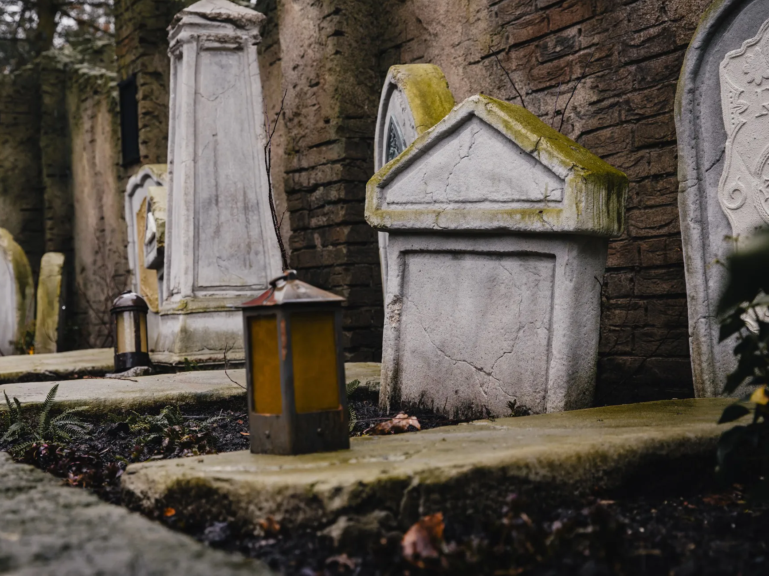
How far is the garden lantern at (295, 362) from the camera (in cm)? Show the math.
Edge pixels: (290, 270), (298, 454)
Real span ≈ 39.7 cm
Span in pixels = √((298 − 290)² + (454 − 270)²) = 184 px
Focal length ≈ 910 px
Depth = focal length × real span ÷ span in pixels = 910 × 39.7 ÷ 184 = 196.3 cm
